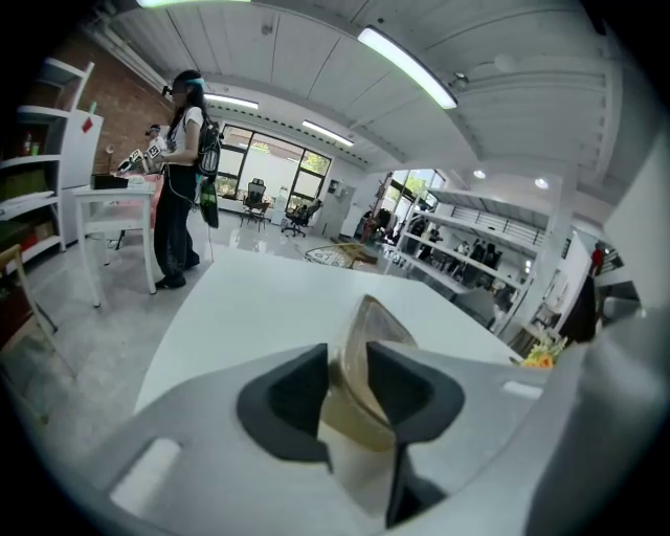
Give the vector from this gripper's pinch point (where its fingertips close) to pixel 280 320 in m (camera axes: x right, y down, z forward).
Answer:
(-0.103, 0.031, 0.122)

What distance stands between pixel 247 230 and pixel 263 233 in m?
0.345

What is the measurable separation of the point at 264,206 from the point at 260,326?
3647 mm

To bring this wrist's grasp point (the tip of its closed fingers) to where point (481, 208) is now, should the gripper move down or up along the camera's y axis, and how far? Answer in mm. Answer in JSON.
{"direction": "up", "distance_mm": 974}

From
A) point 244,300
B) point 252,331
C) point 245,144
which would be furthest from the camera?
point 245,144

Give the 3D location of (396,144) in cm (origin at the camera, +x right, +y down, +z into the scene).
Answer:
(127.5, -282.0, 300.8)

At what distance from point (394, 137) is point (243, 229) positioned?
149.54 inches

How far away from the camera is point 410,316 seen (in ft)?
1.258

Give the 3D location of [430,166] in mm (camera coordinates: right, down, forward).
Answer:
(2016, -2253, 2926)

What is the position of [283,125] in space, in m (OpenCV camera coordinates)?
(-1.604, -3.966, 3.387)

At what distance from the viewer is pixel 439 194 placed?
2.292 metres

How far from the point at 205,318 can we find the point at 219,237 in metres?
2.950

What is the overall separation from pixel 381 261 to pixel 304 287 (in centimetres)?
425.1

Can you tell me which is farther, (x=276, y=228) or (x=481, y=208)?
(x=276, y=228)

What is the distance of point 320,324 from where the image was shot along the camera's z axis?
260mm

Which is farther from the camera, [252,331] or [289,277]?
[289,277]

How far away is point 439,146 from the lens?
231.3 centimetres

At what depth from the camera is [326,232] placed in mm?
4889

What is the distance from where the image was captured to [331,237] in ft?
16.415

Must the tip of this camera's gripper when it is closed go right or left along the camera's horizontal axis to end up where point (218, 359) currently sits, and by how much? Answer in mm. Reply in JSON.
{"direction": "left", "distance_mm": 144}

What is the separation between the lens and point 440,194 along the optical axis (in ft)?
7.398

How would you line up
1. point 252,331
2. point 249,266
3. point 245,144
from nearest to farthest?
point 252,331
point 249,266
point 245,144

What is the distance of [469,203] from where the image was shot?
1998 mm

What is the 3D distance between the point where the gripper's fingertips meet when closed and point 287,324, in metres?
0.157

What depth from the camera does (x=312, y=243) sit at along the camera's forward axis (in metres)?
3.863

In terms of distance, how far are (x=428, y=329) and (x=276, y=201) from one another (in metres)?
4.689
